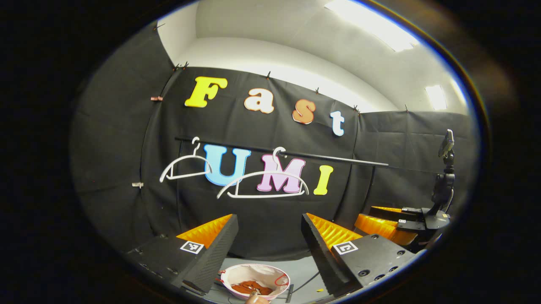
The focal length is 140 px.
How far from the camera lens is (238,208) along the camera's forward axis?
3.065ft

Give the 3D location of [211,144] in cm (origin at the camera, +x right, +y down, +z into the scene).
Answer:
(-25.4, -5.1, 54.3)

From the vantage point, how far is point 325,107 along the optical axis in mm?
1144

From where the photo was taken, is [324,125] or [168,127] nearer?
[168,127]

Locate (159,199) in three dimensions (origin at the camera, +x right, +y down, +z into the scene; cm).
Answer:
(-88.8, 41.2, 75.0)

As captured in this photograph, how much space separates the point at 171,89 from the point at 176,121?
14.70 inches

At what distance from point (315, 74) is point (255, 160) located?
1.728m

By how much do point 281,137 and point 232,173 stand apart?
47.9 cm

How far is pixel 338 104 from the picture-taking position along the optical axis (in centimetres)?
118.9

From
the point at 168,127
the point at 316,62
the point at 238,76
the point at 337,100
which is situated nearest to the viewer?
the point at 168,127

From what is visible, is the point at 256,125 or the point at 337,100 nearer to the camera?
the point at 256,125

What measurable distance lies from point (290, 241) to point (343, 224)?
0.563m

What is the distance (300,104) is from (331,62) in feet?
5.712

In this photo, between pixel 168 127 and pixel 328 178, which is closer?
pixel 168 127

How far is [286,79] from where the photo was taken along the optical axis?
112.5cm

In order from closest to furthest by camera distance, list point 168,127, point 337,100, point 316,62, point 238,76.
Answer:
point 168,127, point 238,76, point 337,100, point 316,62

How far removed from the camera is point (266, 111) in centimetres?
101.1

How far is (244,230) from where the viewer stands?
36.51 inches

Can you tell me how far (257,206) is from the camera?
0.963 m

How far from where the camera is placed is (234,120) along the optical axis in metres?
0.952

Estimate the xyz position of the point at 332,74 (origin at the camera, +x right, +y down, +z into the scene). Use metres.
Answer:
(1.010, -1.468, 1.661)

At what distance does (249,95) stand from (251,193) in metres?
0.868

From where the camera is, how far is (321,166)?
1087 mm
